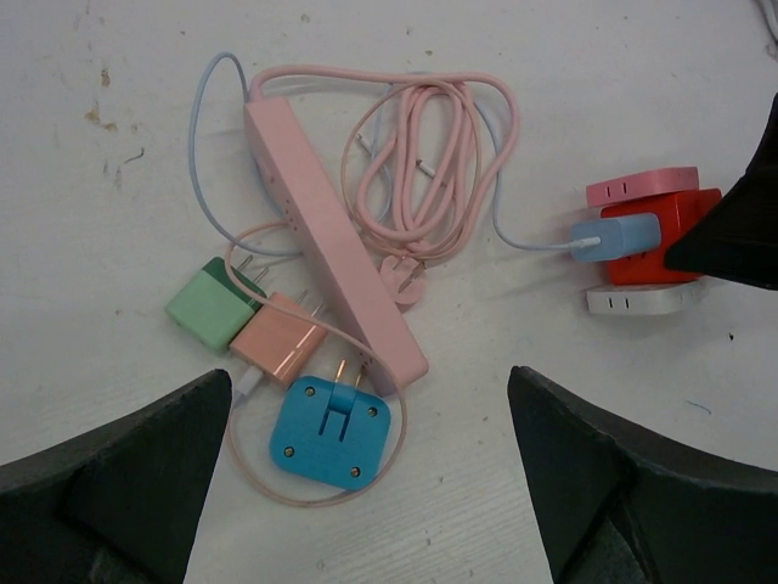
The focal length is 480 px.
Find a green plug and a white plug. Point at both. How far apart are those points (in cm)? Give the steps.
Green plug: pixel (209, 307), depth ~ 27.1 cm
White plug: pixel (660, 298), depth ~ 30.8 cm
Offset across the image ~ 28.0 cm
Depth offset = 30.8 - 27.1 = 3.7 cm
Total distance = sqrt(offset across the image**2 + depth offset**2) = sqrt(28.0**2 + 3.7**2) = 28.2 cm
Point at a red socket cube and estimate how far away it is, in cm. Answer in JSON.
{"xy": [678, 212], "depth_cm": 30.6}
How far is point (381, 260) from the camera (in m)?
0.330
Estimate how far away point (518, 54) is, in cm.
44.0
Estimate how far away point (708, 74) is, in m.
0.505
